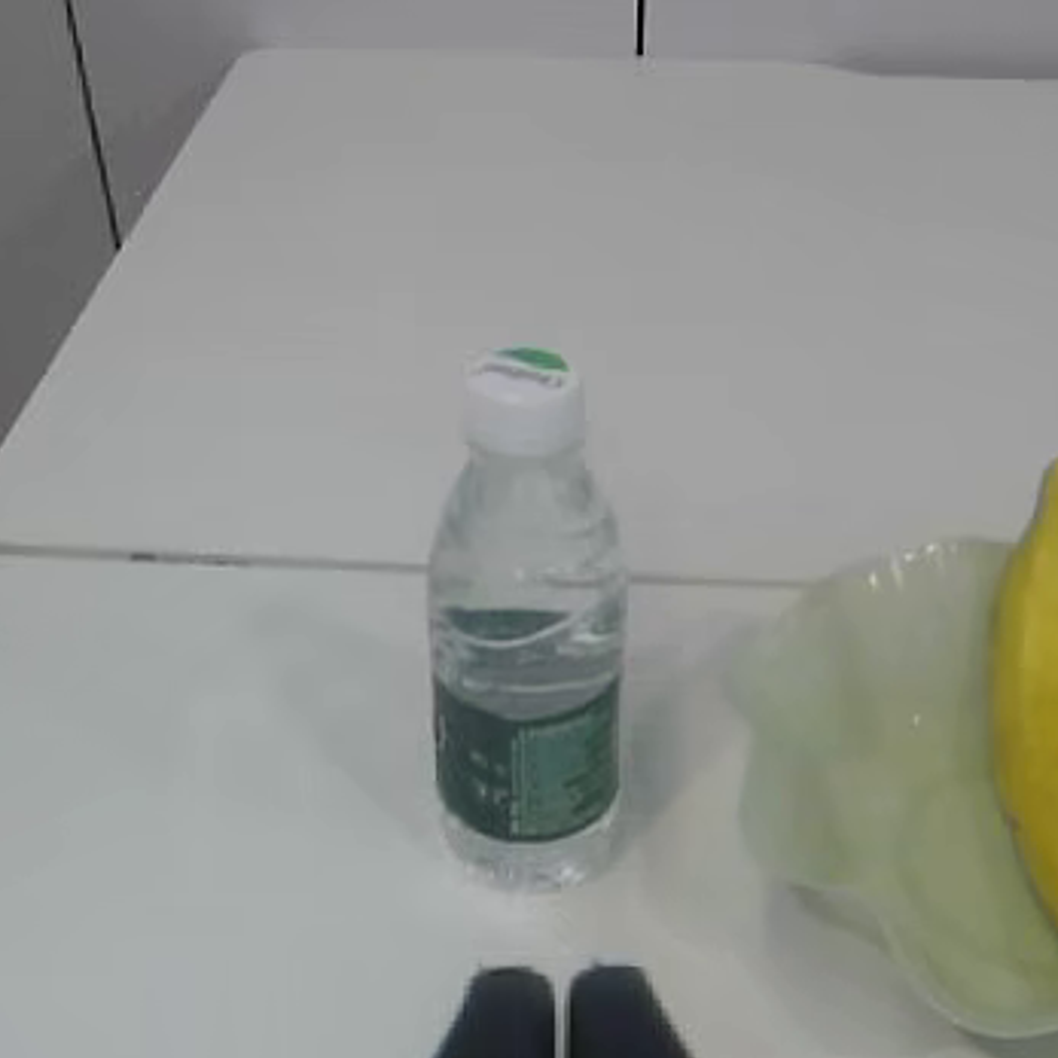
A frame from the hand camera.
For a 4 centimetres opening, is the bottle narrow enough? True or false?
False.
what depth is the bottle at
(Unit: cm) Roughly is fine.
41
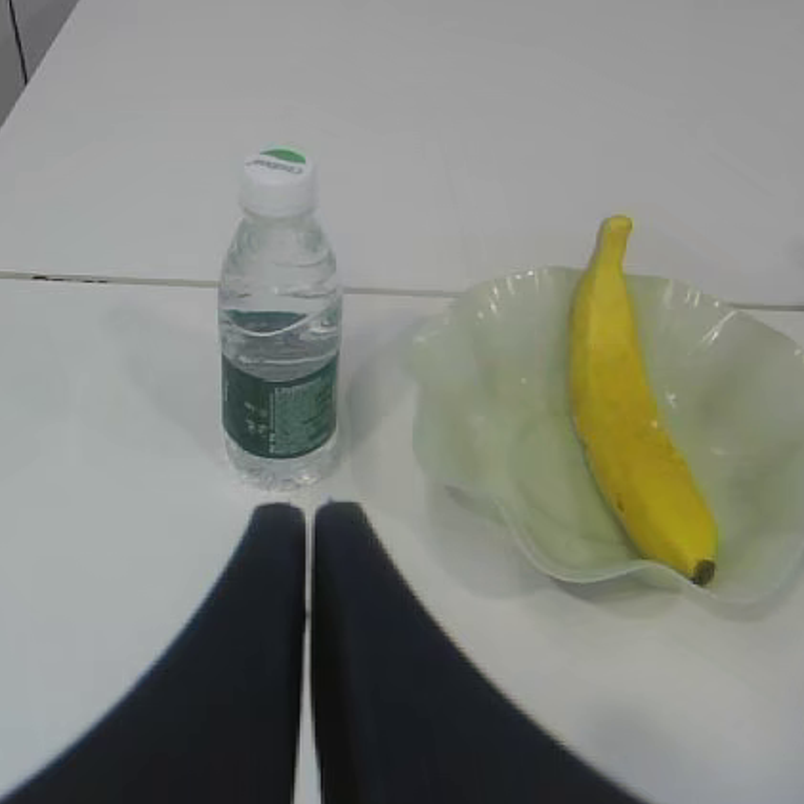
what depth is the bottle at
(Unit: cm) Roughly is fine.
42
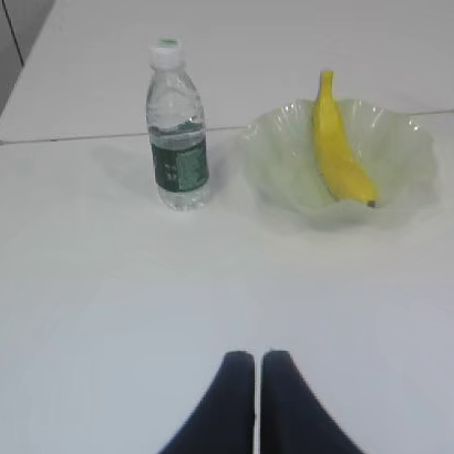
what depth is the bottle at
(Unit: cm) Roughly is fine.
53
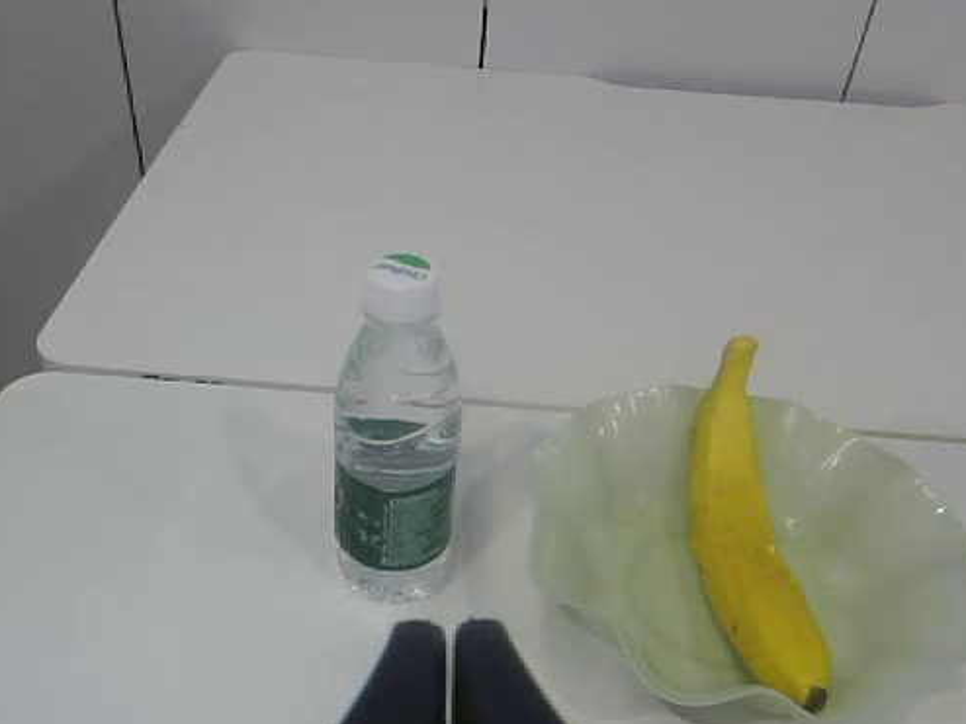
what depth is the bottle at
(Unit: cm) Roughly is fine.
42
